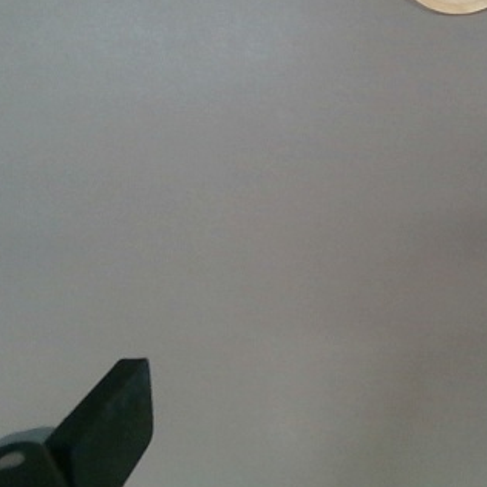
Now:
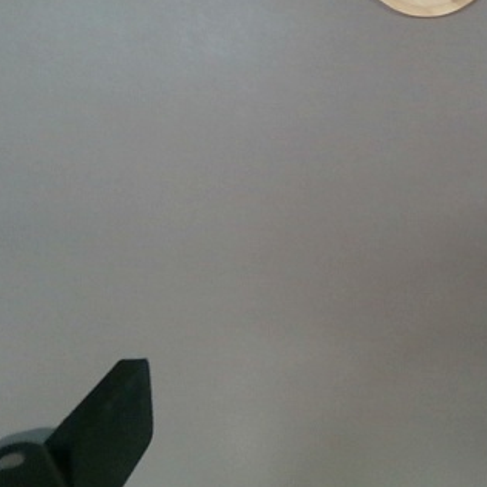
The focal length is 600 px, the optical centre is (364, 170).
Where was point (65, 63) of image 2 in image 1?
[107, 72]
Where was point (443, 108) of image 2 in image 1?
[478, 103]
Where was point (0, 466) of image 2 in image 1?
on the gripper
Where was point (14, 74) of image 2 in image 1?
[58, 85]
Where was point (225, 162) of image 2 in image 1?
[266, 163]
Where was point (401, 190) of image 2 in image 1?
[439, 184]
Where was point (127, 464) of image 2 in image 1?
on the gripper
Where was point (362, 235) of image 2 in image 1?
[403, 229]
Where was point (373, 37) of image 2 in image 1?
[408, 36]
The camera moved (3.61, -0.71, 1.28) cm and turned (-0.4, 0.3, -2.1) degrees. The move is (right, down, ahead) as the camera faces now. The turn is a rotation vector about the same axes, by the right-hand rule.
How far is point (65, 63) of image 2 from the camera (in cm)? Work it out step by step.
Match in image 1: (107, 72)
Lens distortion: small
With the camera's turn undone = (107, 72) rotated by (0.4, -0.3, 2.1) degrees = (107, 58)
Disparity in x = 107 − 65 = 42 px
Pixels from centre = 107 − 364 = -257 px
Depth = (focal length × move right − pixels from centre × move ahead) / disparity = (600 × 3.61 − (-257) × 1.28) / 42 = (2166 − (-328.96)) / 42 = 2494.96 / 42 = 59.4 cm
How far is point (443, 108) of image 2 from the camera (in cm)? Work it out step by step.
Match in image 1: (478, 103)
Lens distortion: small
With the camera's turn undone = (478, 103) rotated by (0.4, -0.3, 2.1) degrees = (477, 103)
Disparity in x = 477 − 443 = 34 px
Pixels from centre = 477 − 364 = 113 px
Depth = (focal length × move right − pixels from centre × move ahead) / disparity = (600 × 3.61 − 113 × 1.28) / 34 = (2166 − 144.64) / 34 = 2021.36 / 34 = 59.5 cm
